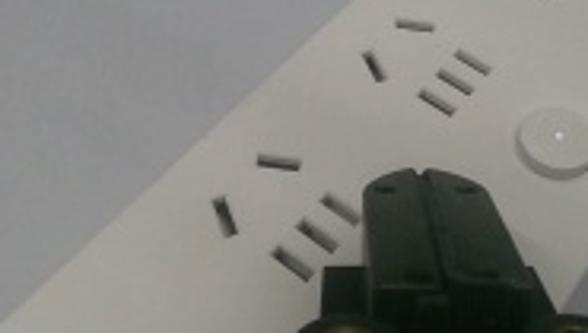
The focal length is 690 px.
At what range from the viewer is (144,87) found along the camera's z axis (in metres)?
0.17

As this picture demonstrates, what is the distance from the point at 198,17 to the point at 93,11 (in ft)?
0.09

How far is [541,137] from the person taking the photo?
0.12 meters

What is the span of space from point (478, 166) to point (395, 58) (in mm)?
28

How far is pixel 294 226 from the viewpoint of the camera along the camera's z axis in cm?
11.6

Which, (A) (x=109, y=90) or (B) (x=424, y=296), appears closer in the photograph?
(B) (x=424, y=296)

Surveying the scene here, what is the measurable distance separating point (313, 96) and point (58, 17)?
3.44 inches

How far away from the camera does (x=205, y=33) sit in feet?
0.59

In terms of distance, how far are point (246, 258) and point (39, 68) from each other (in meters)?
0.09

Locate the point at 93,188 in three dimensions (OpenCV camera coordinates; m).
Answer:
(-0.044, 0.005, 0.156)

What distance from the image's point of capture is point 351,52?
0.14 metres

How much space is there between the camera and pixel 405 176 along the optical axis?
0.12 meters

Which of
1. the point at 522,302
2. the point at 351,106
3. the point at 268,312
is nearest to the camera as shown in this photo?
the point at 522,302

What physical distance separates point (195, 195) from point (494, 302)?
61 millimetres

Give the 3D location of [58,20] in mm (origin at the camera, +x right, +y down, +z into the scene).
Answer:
(-60, -38, 184)

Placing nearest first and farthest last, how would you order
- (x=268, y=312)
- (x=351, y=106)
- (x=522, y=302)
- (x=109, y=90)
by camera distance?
1. (x=522, y=302)
2. (x=268, y=312)
3. (x=351, y=106)
4. (x=109, y=90)

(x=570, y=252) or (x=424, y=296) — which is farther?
(x=570, y=252)

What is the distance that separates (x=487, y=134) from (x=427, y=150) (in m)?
0.01

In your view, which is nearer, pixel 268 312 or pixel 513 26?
pixel 268 312

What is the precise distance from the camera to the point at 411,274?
77 millimetres

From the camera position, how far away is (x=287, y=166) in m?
0.12

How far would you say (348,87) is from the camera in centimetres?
13.2

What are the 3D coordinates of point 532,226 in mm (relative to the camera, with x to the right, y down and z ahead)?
(41, 10, 115)
